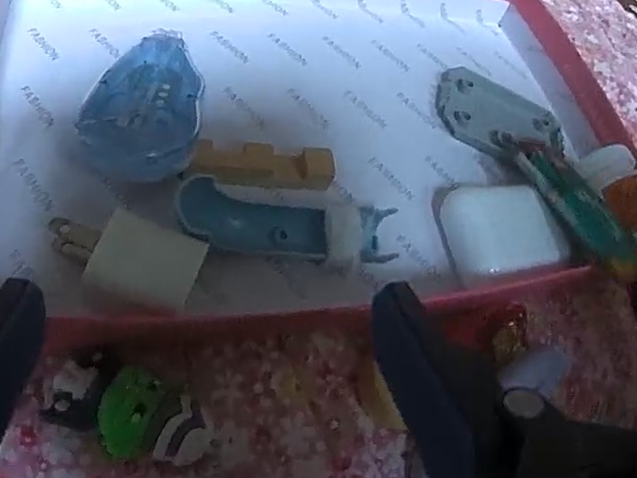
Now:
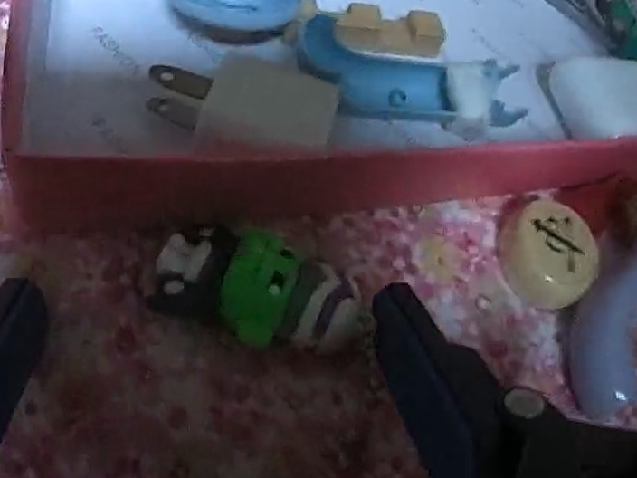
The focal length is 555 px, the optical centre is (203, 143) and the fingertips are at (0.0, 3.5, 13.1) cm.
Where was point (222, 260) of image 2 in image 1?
[103, 385]
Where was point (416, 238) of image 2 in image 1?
[278, 366]
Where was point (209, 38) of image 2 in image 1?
[116, 175]
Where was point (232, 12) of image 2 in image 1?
[127, 168]
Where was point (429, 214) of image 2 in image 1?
[296, 341]
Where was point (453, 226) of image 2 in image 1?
[315, 355]
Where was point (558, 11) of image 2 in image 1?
[467, 132]
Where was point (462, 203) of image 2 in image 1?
[327, 334]
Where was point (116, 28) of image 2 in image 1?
[35, 162]
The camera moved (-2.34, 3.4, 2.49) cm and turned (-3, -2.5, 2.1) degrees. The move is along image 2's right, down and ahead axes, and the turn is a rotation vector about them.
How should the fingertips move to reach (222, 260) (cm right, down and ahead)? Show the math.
Match in image 1: (103, 385)
Lens distortion: too large to triangulate
Estimated depth ≈ 11.9 cm
Right of the camera = (x - centre x) · depth / focal length = (222 - 203) · 11.9 / 555 = 0.4 cm
Down from the camera = (y - centre y) · depth / focal length = (260 - 143) · 11.9 / 555 = 2.5 cm
Offset = (right, down, depth) - fingertips = (0.4, 2.5, 11.9) - (0.0, 3.5, 13.1) = (0.4, -1.0, -1.2) cm
If I closed now, would that point be between the fingertips? maybe
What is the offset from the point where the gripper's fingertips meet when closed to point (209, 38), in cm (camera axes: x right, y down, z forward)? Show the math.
Match in image 1: (116, 175)
Lens distortion: small
With the camera's turn undone = (116, 175) rotated by (3, 2.5, -2.1) degrees = (141, 149)
Parallax in y = 149 - 38 = 111 px
Pixels from centre = 149 - 143 = 6 px
Depth = (focal length · move down - pixels from centre · move ahead) / parallax = (555 · 3.4 - 6 · 2.49) / 111 = (1887 - 14.94) / 111 = 1872.06 / 111 = 16.9 cm
Right of the camera = (x - centre x) · depth / focal length = (209 - 203) · 16.9 / 555 = 0.2 cm
Down from the camera = (y - centre y) · depth / focal length = (38 - 143) · 16.9 / 555 = -3.2 cm
Offset = (right, down, depth) - fingertips = (0.2, -3.2, 16.9) - (0.0, 3.5, 13.1) = (0.2, -6.7, 3.8) cm
If I closed now, would that point be between the fingertips? no
